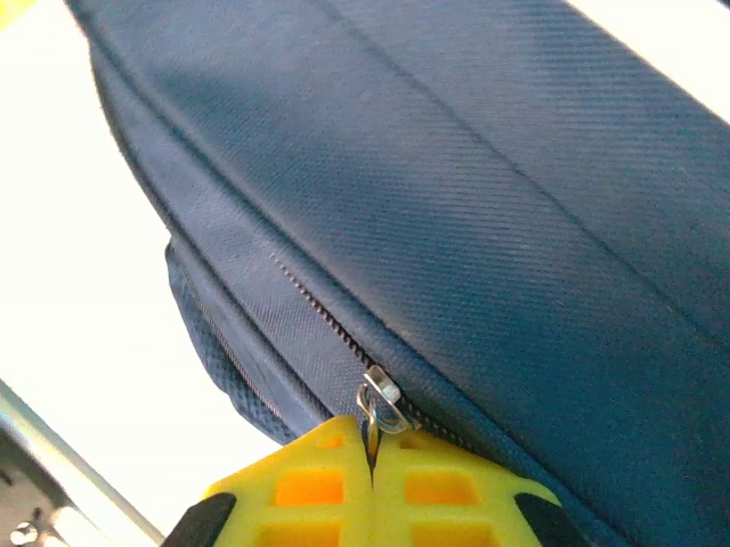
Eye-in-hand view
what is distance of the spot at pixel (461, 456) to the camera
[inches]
Roughly 2.9 inches from the viewpoint.

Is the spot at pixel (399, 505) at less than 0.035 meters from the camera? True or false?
False.

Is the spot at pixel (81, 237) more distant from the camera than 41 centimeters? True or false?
False.

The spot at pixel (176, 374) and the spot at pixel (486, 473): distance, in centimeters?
About 24.4 centimeters, straight-line.

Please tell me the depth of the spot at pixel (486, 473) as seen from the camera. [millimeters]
About 68 millimeters.

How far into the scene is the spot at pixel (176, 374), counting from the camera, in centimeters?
It's roughly 27.0 centimeters from the lens.

